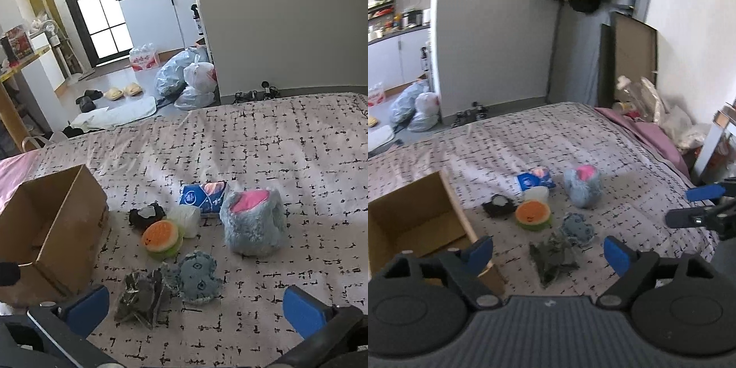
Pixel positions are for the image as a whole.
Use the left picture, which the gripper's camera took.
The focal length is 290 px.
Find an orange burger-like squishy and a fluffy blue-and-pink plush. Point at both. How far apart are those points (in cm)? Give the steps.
Orange burger-like squishy: pixel (162, 238), depth: about 37.0 cm
Fluffy blue-and-pink plush: pixel (254, 223), depth: about 32.2 cm
Gap in the image plane: about 11.1 cm
Depth gap = 37.0 - 32.2 = 4.8 cm
Total distance = sqrt(gap in the image plane^2 + depth gap^2) = sqrt(11.1^2 + 4.8^2) = 12.1 cm
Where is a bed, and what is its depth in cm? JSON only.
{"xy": [187, 150], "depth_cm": 57.0}
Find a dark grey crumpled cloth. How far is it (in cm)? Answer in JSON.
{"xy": [142, 298], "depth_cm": 31.9}
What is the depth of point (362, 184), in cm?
39.2
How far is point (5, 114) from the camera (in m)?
0.960
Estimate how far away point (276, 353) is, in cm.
26.7
